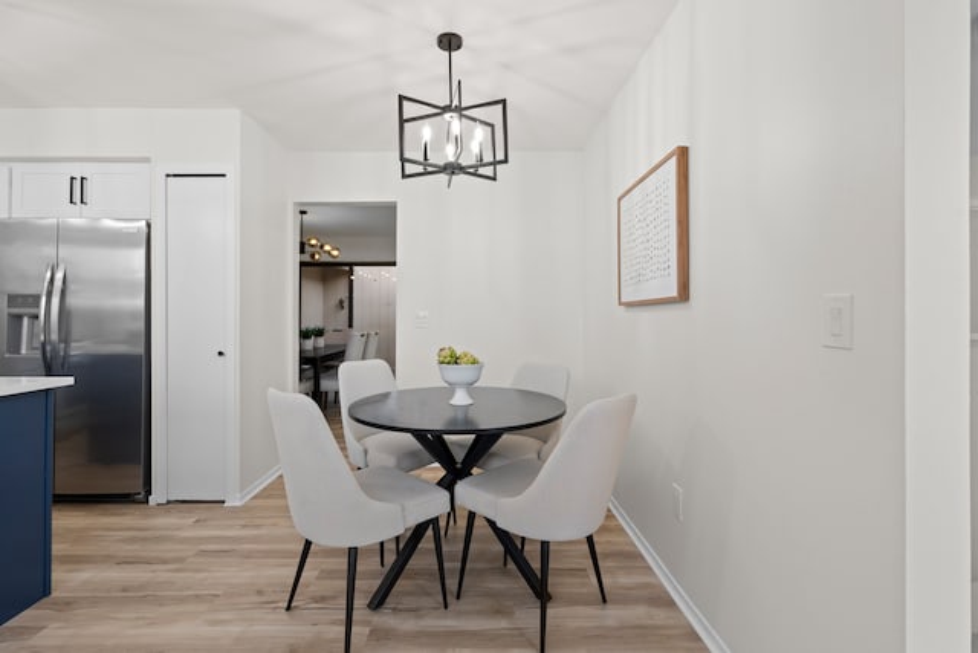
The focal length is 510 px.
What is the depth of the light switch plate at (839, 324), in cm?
115.3
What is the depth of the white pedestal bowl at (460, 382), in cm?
226.6
